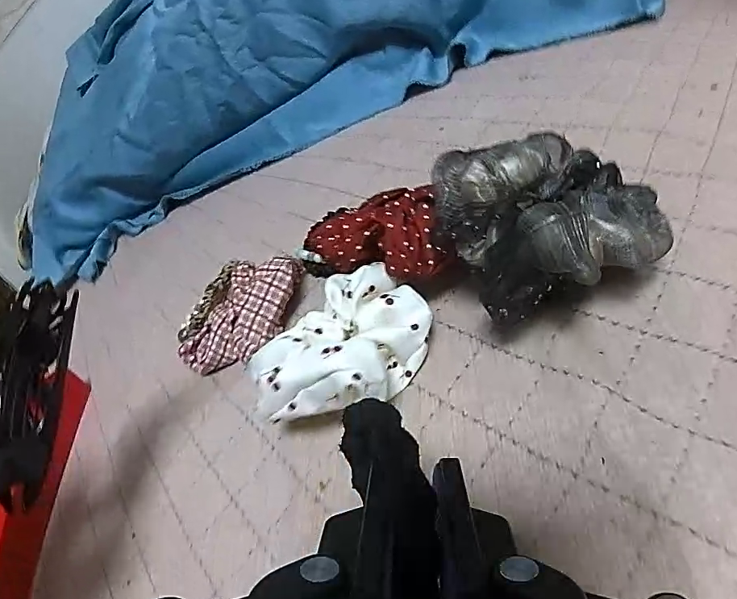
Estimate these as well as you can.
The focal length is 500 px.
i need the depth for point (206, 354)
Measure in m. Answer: ~0.308 m
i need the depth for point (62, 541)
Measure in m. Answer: ~0.275 m
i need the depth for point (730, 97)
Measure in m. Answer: ~0.237 m
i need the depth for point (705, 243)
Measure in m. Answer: ~0.185 m
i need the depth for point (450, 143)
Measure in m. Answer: ~0.360 m
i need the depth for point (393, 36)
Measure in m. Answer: ~0.495 m
